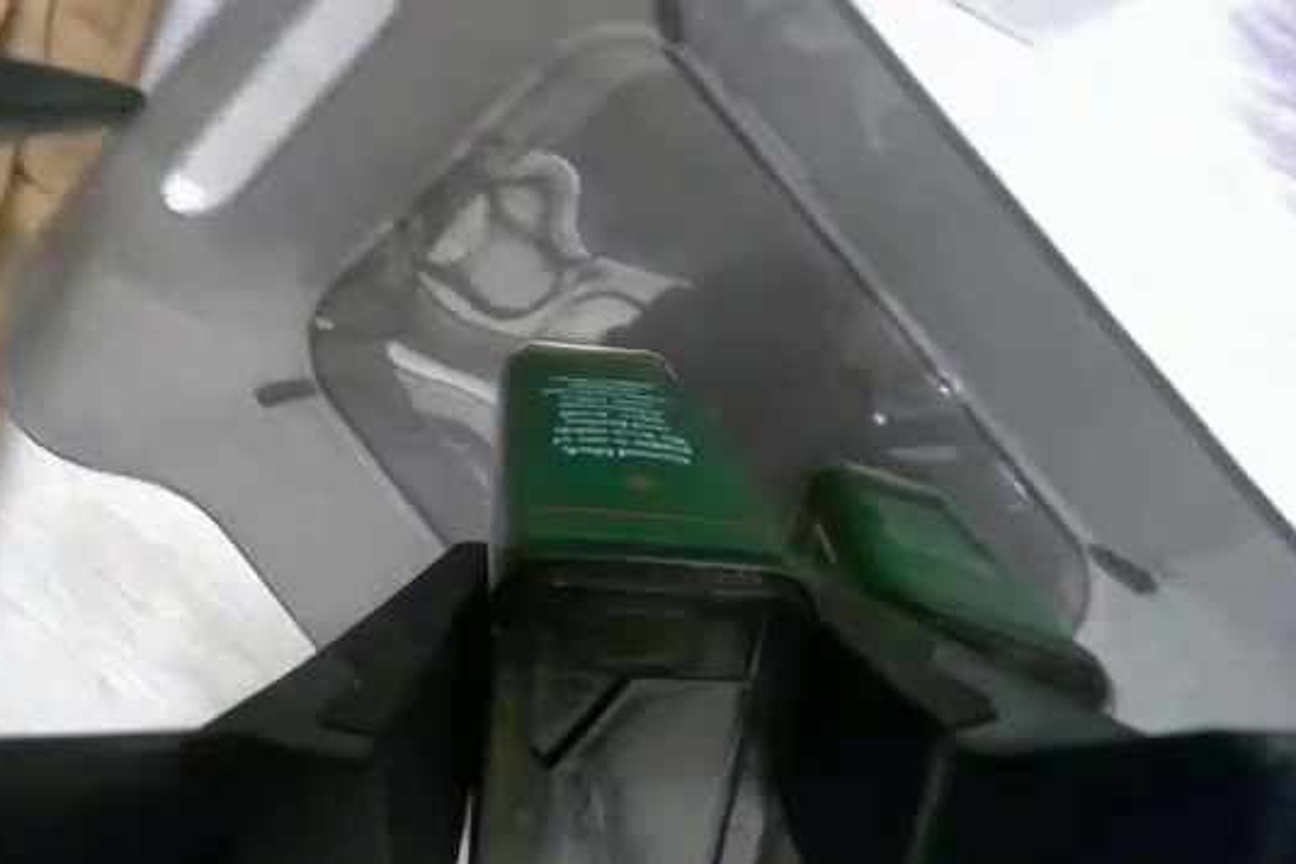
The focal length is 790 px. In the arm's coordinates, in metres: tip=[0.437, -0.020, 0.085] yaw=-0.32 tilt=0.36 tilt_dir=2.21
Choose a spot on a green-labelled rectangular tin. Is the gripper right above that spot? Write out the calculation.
Green-labelled rectangular tin: at (620, 496)
Going straight down, the gripper lands at: (621, 573)
Offset right in the picture ≈ 0.003 m
Offset up in the picture ≈ 0.015 m
Picture right, in the arm's axes = (cos(yaw), sin(yaw)) = (cos(-0.32), sin(-0.32)) = (0.949, -0.315)
Picture up, in the arm's axes = (-sin(yaw), cos(yaw)) = (0.315, 0.949)
Move = offset right × picture right + offset up × picture up = 0.003 × (0.949, -0.315) + 0.015 × (0.315, 0.949) = (0.008, 0.013) m
Target = tip + move = (0.437, -0.020) + (0.008, 0.013) = (0.445, -0.007) m
Distance to move = √(0.008² + 0.013²) = 0.015 m
Lined up (within 0.02 m)? 0.015 < 0.02, so yes
